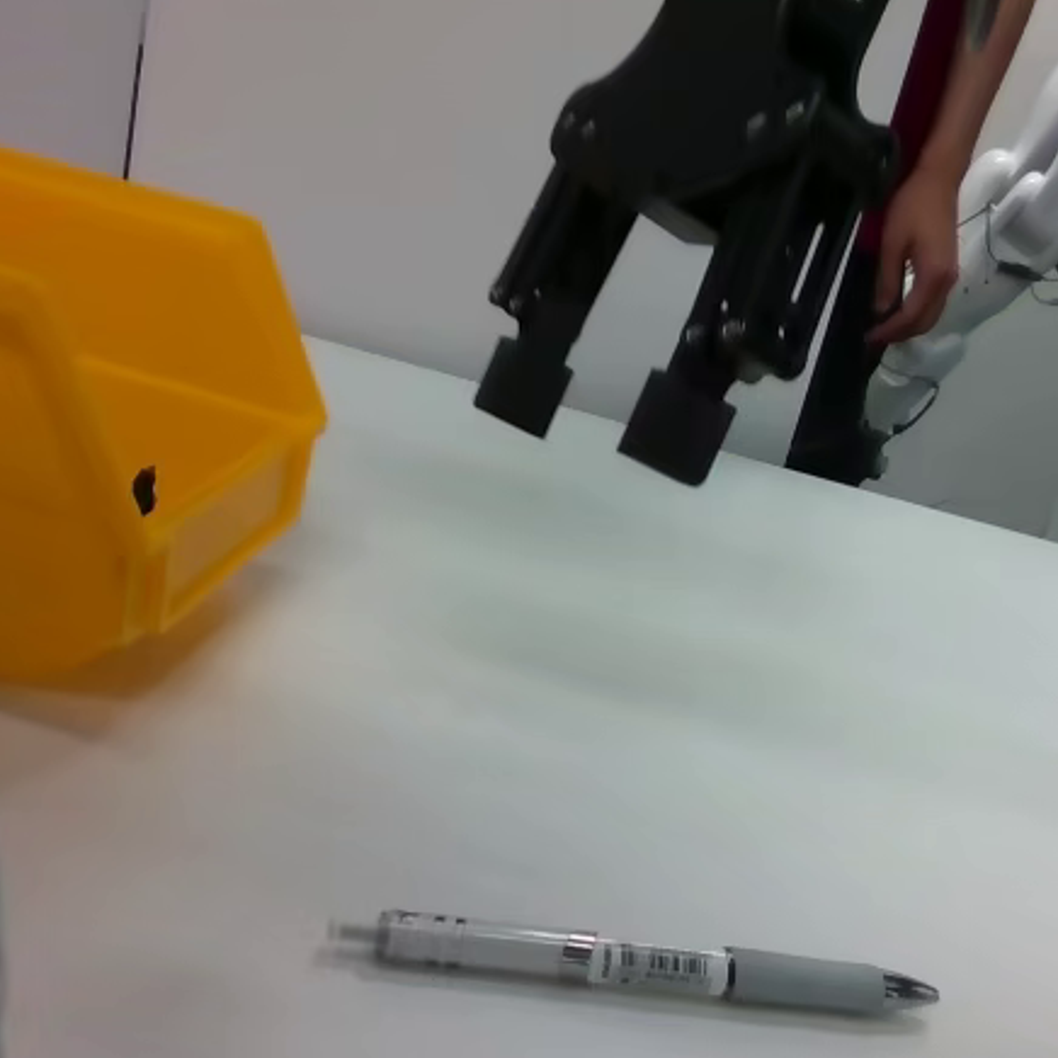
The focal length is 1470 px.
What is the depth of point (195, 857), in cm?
36.3
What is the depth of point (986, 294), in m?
1.853
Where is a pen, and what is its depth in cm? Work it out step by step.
Location: (644, 962)
Edges: (331, 931), (936, 998)
Size in pixels = √((936 − 331)² + (998 − 931)²) = 609 px
True size ≈ 14.9 cm
Distance = focal length × true size / size in pixels = 1470 × 14.9 / 609 = 36.0 cm
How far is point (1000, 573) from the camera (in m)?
0.699
